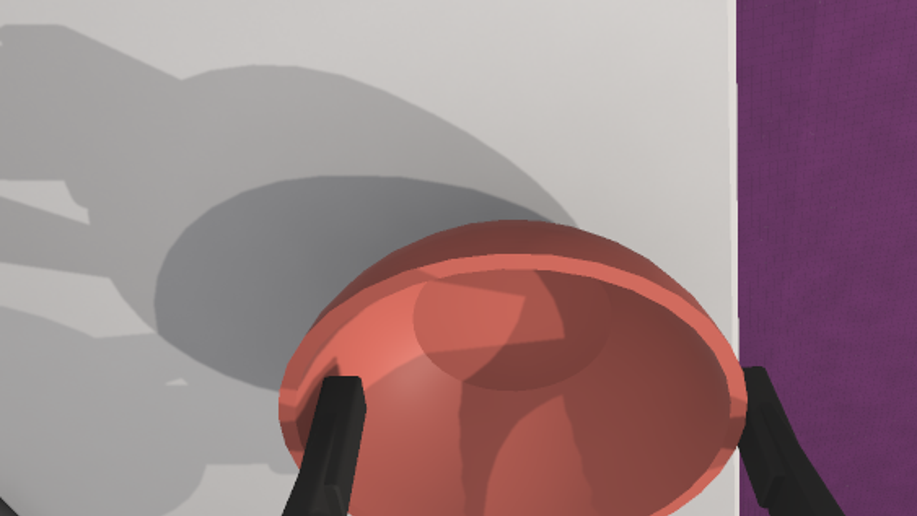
- approach-axis distance from the fingertips to the spot at pixel x=87, y=363: 1 in
- distance, fingertips to the bowl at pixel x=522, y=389: 1 in
- left/right shift for the spot at pixel x=235, y=148: Left by 2 in
- the spot at pixel x=87, y=363 lateral side vs the fingertips: Left
- the spot at pixel x=88, y=274 from gripper fingertips: 4 in
